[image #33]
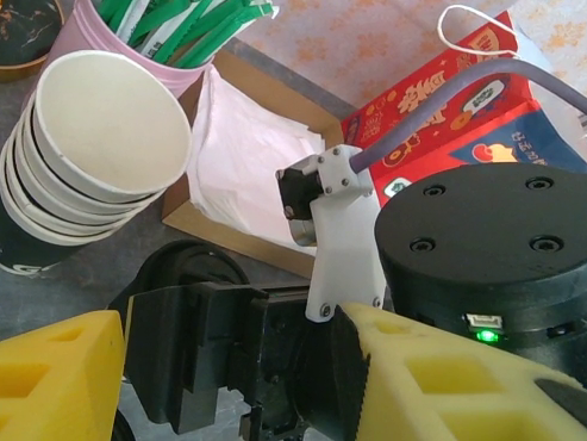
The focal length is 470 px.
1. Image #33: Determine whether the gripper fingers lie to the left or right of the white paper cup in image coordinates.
Right.
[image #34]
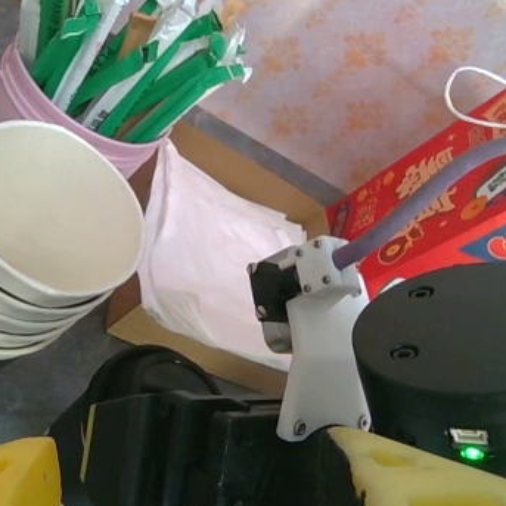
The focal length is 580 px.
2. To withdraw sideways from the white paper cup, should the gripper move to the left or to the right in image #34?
Right.
